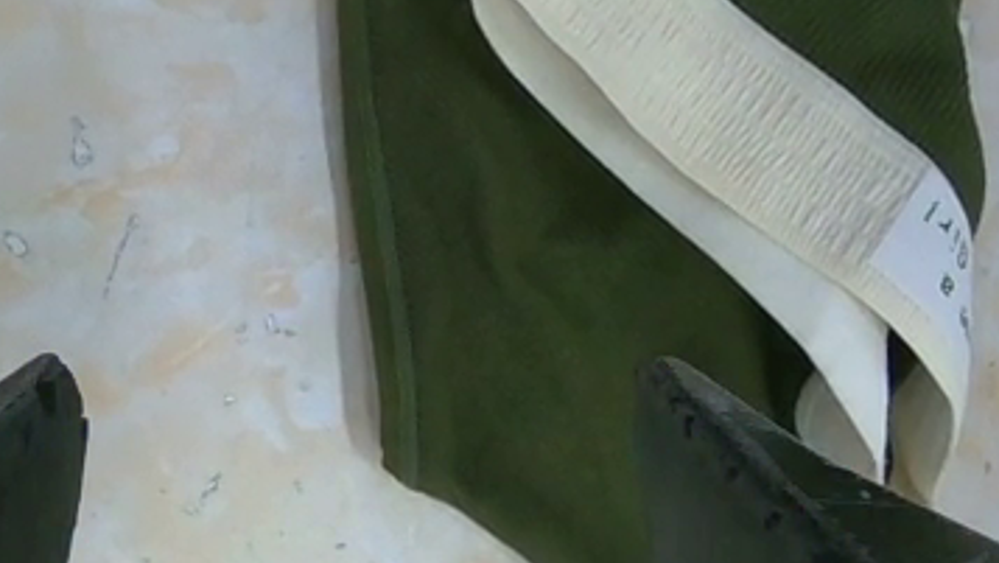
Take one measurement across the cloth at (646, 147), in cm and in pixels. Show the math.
Physical size ≈ 13.4 cm
Opposite edges: (347, 166), (976, 128)
Apparent size = √((976 - 347)² + (166 - 128)²) = 630 px
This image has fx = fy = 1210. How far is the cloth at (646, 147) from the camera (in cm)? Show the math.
Distance from the camera = focal length · physical size / apparent size = 1210 · 13.4 / 630 = 25.7 cm
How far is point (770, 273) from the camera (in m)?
0.242
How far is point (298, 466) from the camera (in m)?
0.276
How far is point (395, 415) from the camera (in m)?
0.268
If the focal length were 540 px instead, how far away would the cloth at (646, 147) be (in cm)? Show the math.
Distance from the camera = focal length · physical size / apparent size = 540 · 13.4 / 630 = 11.5 cm
